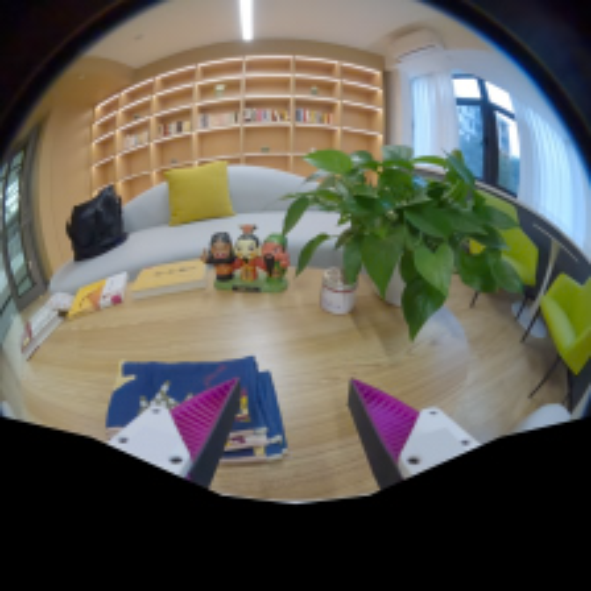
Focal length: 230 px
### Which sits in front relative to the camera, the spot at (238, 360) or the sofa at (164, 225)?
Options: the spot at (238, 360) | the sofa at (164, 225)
the spot at (238, 360)

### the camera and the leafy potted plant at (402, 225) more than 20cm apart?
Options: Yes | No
Yes

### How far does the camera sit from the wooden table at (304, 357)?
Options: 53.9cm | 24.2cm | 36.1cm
36.1cm

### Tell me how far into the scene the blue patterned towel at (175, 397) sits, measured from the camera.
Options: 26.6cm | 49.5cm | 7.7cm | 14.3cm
26.6cm

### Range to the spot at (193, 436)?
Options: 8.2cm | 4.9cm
8.2cm

